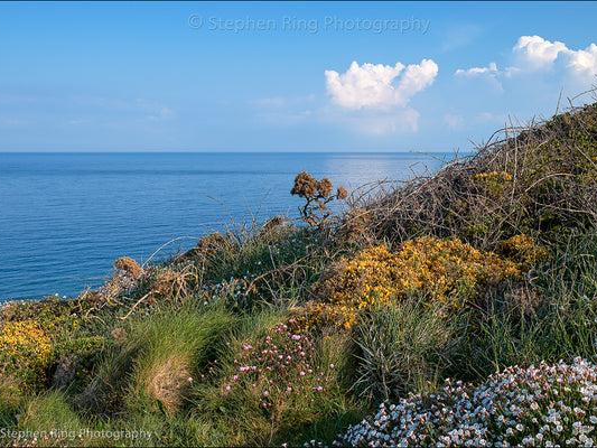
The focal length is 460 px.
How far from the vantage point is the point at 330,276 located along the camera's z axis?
565 cm

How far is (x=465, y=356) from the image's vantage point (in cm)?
437

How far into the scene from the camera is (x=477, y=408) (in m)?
3.18

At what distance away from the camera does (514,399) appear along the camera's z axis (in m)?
3.15

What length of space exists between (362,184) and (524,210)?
2.66 metres

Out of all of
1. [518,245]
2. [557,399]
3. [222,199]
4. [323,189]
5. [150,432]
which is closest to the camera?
[557,399]

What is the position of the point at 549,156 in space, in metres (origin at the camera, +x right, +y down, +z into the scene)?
(4.10, -1.11, 7.46)

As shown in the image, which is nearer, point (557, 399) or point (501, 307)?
point (557, 399)

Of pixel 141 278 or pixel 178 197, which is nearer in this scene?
pixel 141 278

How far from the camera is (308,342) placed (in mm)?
4507

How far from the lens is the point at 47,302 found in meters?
7.84

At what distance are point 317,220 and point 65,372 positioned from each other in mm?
4013

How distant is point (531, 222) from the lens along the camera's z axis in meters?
6.48

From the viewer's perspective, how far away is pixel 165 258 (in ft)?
32.9

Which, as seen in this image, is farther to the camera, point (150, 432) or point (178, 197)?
point (178, 197)

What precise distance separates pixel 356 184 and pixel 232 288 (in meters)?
3.47

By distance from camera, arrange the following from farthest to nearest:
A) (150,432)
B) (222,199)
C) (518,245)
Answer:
(222,199), (518,245), (150,432)

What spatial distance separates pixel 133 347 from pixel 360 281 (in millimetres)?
2471

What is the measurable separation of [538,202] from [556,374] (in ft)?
13.1

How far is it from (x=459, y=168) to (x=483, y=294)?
2826mm

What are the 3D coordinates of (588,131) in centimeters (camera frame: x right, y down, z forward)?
(495, -158, 779)

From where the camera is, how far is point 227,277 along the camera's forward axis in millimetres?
7112

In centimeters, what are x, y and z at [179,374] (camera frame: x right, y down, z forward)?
(-115, 146, 444)
